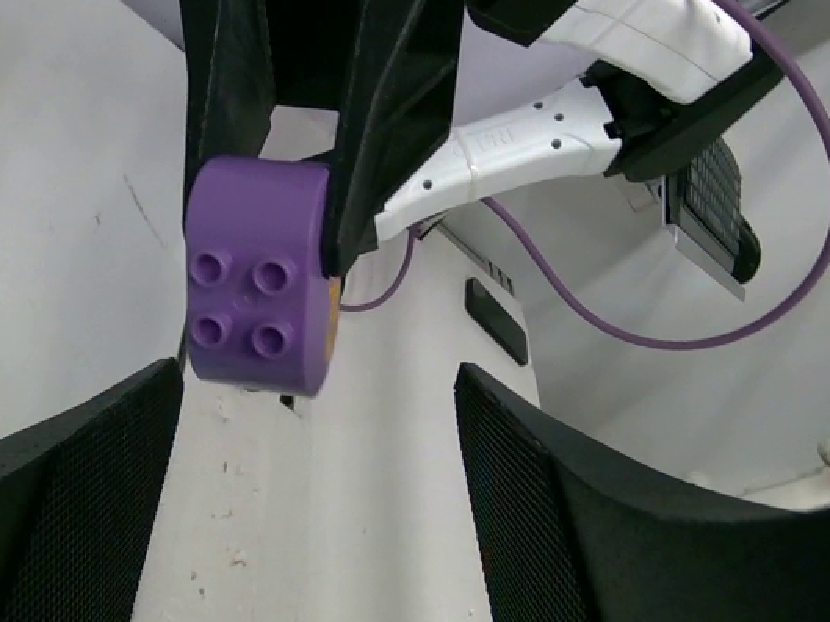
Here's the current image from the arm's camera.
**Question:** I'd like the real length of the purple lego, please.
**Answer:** It's about 6 cm long.

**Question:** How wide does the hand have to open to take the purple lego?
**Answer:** I'd say 3 cm.

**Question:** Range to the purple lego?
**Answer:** 15 cm or so.

